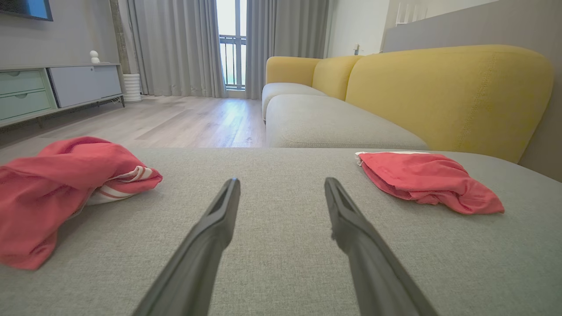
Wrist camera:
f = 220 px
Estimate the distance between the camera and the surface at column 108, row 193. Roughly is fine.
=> 27 centimeters
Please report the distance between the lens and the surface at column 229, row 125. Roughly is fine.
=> 210 centimeters
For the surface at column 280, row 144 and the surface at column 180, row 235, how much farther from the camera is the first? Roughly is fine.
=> 49 centimeters
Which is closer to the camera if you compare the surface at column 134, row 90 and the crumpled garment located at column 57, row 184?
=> the crumpled garment located at column 57, row 184
